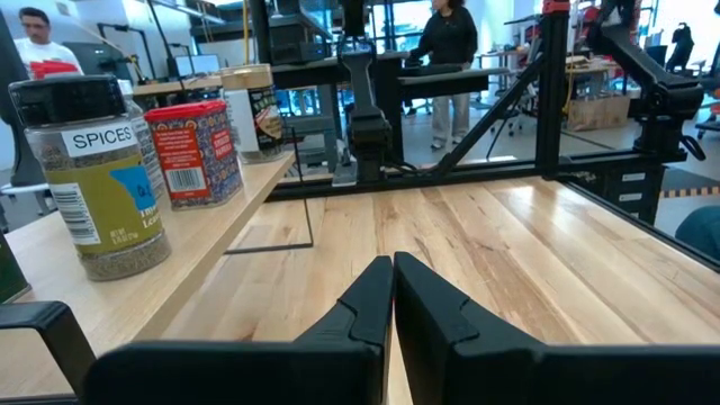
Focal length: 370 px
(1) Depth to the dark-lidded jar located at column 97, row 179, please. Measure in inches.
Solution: Close to 7.5 inches.
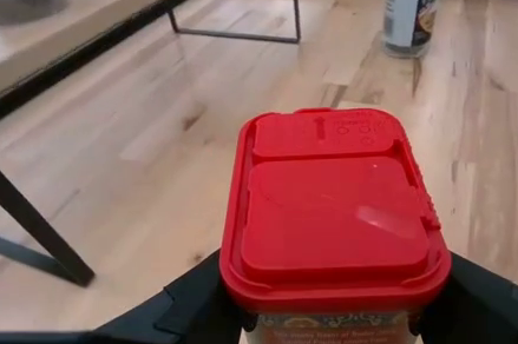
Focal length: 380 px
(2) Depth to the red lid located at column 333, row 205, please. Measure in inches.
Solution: Close to 3.2 inches.
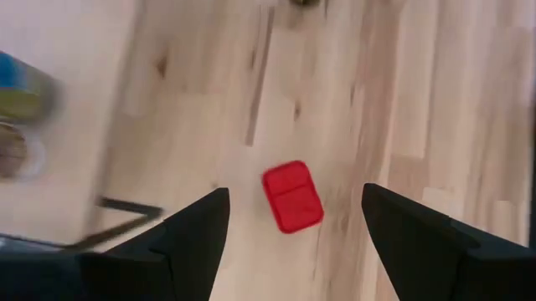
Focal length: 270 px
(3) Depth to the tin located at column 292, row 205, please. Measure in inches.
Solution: Close to 10.3 inches.
